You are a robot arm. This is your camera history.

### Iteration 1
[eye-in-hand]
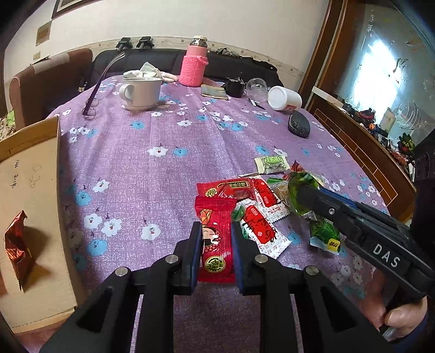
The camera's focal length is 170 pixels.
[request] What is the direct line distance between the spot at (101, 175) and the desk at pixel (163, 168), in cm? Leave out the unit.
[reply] 8.1
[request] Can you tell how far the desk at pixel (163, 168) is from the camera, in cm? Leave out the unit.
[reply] 20.1
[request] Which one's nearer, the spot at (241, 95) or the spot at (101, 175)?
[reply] spot at (101, 175)
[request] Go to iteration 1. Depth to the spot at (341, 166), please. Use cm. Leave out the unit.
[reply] 34.2
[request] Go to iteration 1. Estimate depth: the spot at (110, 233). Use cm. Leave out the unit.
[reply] 12.8

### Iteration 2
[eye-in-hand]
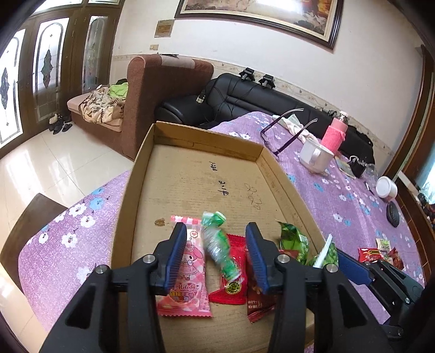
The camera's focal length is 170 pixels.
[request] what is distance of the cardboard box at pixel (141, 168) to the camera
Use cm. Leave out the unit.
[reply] 18.4
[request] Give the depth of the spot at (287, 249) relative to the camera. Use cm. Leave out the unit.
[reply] 15.3

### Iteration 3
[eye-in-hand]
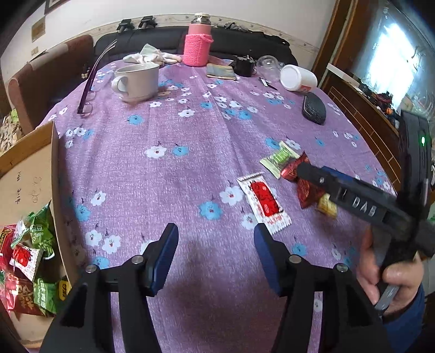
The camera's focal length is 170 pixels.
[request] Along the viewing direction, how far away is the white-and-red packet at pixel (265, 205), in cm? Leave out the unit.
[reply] 17.5
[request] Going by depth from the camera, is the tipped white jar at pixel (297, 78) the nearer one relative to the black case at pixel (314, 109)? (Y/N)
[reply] N
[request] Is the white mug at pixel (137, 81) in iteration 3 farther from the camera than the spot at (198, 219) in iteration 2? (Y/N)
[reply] Y
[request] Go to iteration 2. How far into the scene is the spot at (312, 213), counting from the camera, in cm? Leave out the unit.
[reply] 25.1

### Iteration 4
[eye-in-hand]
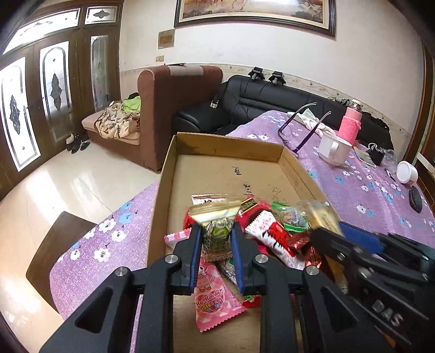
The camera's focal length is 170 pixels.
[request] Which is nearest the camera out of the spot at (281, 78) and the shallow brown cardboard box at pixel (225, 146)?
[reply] shallow brown cardboard box at pixel (225, 146)
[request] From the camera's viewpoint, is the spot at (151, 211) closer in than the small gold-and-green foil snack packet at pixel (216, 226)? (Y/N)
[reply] N
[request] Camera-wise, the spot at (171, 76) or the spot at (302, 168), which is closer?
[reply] spot at (302, 168)
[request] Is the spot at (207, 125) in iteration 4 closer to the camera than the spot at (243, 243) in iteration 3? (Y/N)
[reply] N
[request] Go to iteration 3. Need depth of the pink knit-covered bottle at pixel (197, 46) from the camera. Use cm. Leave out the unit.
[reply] 36.7
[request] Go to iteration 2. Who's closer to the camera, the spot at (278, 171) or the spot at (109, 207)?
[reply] spot at (109, 207)
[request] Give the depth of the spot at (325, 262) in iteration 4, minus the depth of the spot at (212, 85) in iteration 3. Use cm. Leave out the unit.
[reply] -22.4
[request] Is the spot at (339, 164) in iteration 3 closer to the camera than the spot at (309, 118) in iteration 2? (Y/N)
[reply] Y
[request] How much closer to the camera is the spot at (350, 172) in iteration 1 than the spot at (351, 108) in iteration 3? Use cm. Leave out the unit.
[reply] 43.4
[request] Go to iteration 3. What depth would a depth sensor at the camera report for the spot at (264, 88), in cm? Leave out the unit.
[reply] 39.4
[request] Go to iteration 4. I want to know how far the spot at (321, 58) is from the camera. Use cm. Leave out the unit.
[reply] 104.7
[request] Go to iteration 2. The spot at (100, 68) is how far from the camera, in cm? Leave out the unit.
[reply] 186.0
